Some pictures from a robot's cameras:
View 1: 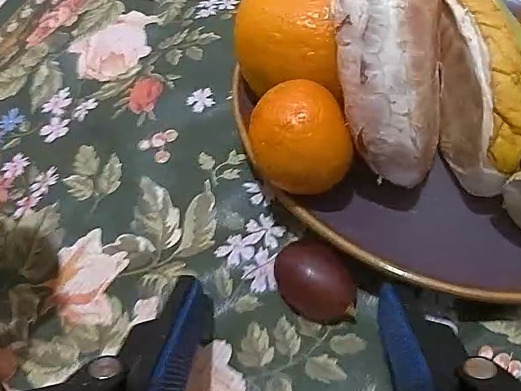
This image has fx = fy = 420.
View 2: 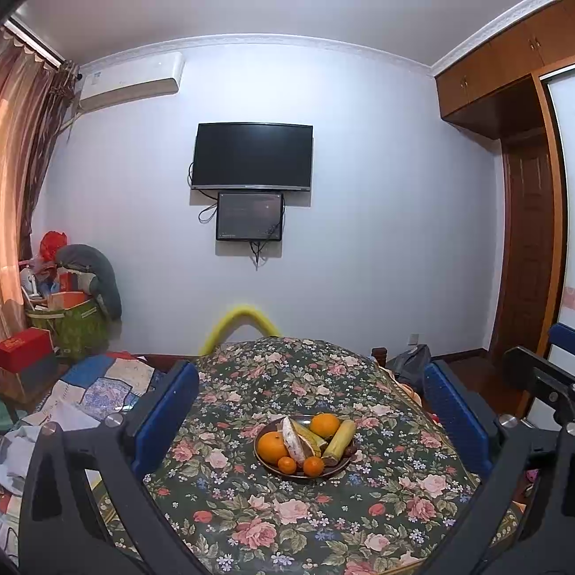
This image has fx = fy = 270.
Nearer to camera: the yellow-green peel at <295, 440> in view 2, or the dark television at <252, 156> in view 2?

yellow-green peel

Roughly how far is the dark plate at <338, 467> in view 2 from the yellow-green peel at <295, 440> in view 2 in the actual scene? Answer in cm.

9.7

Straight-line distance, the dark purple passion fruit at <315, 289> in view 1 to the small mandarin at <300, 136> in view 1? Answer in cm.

4.2

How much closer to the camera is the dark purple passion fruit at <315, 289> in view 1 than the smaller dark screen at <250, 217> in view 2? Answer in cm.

142.1

